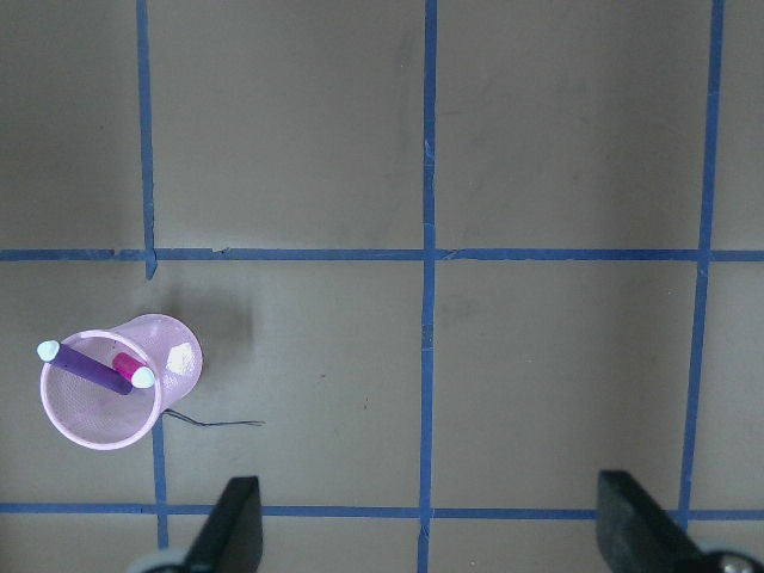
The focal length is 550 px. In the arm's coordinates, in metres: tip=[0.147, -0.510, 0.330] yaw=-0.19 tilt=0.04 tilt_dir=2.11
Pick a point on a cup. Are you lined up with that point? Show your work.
Cup: at (166, 358)
Where the gripper would land: (410, 329)
Error right in the picture ~ -0.196 m
Error up in the picture ~ -0.013 m
Picture right, in the arm's axes = (cos(yaw), sin(yaw)) = (cos(-0.19), sin(-0.19)) = (0.982, -0.189)
Picture up, in the arm's axes = (-sin(yaw), cos(yaw)) = (0.189, 0.982)
Move = error right * picture right + error up * picture up = -0.196 * (0.982, -0.189) + (-0.013) * (0.189, 0.982) = (-0.195, 0.024) m
Target = tip + move = (0.147, -0.510) + (-0.195, 0.024) = (-0.048, -0.486) m
Length of the move = sqrt((-0.195)**2 + 0.024**2) = 0.196 m
Lined up (within 0.02 m)? 0.196 >= 0.02, so no
